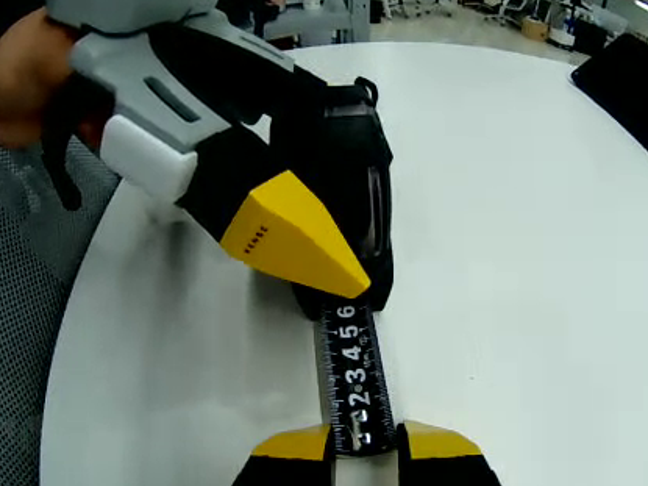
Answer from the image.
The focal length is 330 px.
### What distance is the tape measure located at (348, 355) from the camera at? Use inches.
About 4.9in.

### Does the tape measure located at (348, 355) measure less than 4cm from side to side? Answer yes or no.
Yes.

